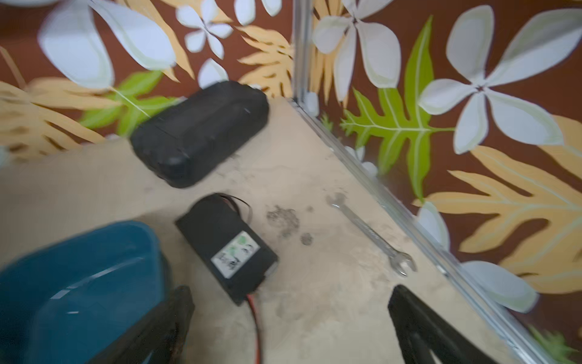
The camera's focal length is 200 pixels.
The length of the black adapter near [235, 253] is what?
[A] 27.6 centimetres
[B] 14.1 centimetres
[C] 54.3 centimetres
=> B
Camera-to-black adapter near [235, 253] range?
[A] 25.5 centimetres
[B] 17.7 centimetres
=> A
